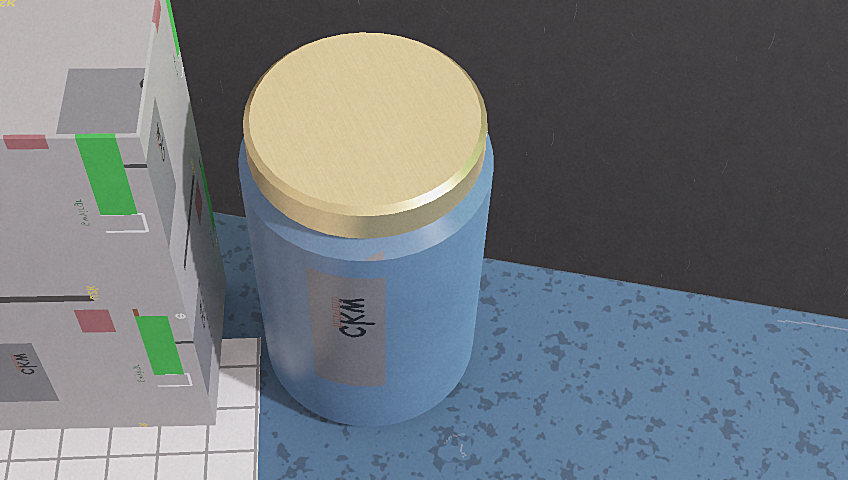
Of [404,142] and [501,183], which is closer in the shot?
[404,142]

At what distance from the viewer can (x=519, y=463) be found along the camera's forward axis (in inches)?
16.93

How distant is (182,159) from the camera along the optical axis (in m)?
0.367

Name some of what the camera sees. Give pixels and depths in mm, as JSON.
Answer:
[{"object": "jar", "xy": [367, 222], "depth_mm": 333}]

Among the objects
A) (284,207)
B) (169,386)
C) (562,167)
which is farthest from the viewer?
(562,167)

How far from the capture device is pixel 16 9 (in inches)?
12.79

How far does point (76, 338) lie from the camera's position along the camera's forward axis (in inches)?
14.90

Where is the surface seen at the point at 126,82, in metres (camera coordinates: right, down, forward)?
(-0.080, -0.042, 0.310)

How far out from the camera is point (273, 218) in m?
0.348

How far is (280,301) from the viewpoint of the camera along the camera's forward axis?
15.04 inches

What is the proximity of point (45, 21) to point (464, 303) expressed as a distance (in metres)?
0.163

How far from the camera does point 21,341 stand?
0.379m

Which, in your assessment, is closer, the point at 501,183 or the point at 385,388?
the point at 385,388

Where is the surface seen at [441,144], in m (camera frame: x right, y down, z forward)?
(0.005, -0.029, 0.344)

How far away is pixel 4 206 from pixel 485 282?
213mm

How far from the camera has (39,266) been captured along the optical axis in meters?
0.345

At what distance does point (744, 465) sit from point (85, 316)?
0.803ft

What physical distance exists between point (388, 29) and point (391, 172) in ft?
1.336
